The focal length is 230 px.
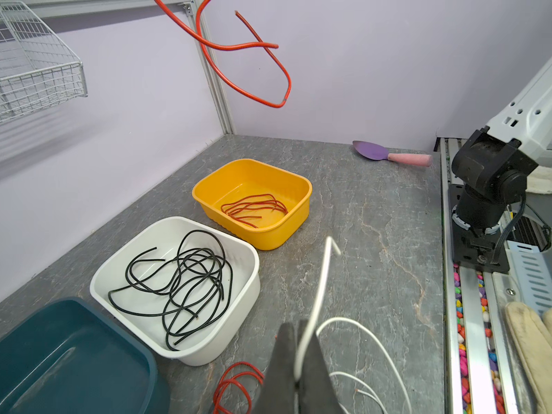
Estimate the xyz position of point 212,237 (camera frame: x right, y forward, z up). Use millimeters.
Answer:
(-109, 414, -50)

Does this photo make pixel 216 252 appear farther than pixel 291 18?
No

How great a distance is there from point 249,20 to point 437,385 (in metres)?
0.848

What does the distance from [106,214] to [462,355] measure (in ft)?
2.504

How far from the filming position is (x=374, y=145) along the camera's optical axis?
0.629 meters

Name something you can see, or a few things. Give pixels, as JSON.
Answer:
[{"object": "white cable", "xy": [322, 283]}]

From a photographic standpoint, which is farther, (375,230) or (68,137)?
(68,137)

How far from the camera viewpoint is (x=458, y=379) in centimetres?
24.9

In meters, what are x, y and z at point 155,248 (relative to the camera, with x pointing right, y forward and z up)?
(-0.216, 0.439, -0.070)

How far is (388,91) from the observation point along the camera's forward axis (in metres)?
0.609

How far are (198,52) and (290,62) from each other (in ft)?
1.046

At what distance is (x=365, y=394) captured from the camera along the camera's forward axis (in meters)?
0.255

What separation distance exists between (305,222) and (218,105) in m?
0.622

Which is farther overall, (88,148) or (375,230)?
(88,148)

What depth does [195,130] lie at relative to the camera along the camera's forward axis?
826 mm

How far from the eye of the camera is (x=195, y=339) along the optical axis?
0.332 metres

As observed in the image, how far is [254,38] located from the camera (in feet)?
2.281

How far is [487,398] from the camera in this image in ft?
0.764
